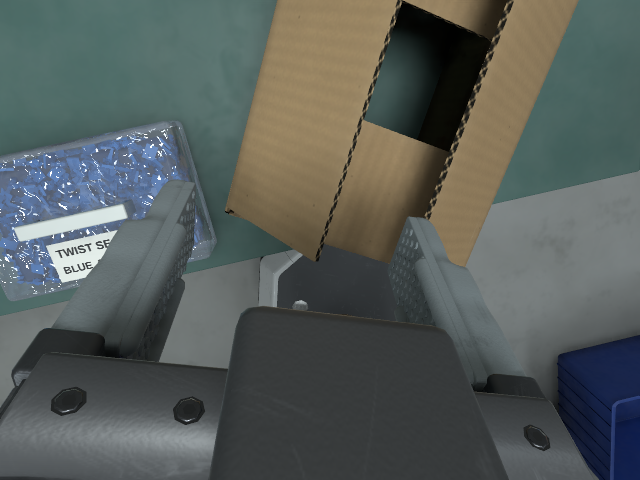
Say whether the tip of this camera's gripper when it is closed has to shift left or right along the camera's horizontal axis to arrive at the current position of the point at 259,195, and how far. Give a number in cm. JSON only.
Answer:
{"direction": "left", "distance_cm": 2.8}

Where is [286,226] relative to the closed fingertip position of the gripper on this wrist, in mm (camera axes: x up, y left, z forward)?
(4, 11, 68)

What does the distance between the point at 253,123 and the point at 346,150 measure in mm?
77

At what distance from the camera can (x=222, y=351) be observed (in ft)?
4.602

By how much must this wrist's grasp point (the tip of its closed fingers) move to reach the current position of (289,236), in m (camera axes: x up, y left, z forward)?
(-0.002, 0.009, 0.067)

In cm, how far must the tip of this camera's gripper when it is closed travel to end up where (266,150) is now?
9.7

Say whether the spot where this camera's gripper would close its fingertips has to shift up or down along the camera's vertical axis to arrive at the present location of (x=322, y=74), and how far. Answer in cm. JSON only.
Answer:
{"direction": "up", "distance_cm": 8.2}

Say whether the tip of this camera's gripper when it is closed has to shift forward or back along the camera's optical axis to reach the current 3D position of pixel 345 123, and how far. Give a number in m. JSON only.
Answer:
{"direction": "forward", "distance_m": 0.041}

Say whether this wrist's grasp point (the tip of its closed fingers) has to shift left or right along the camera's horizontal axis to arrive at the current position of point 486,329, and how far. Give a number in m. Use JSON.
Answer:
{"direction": "right", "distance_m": 0.053}

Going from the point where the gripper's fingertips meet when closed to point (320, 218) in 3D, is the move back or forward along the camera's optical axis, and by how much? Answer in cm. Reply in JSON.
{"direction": "forward", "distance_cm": 5.1}

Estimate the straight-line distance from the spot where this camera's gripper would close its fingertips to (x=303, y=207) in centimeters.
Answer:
6.1

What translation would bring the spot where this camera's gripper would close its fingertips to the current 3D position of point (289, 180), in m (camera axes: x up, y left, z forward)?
(0.029, 0.009, 0.067)

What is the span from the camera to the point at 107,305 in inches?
3.52

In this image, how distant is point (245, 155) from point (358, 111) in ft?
0.288

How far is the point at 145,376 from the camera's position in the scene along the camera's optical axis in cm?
6.7

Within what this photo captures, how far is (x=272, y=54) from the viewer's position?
9.27 inches

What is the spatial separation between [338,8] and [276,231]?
12.0 cm

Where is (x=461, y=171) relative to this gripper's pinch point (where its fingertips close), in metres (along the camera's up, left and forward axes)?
(0.034, -0.087, 0.068)

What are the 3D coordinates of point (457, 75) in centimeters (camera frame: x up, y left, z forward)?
(15.9, -13.3, 39.1)

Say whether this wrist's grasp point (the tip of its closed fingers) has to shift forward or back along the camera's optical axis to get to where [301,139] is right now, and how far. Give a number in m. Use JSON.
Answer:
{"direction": "forward", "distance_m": 0.061}
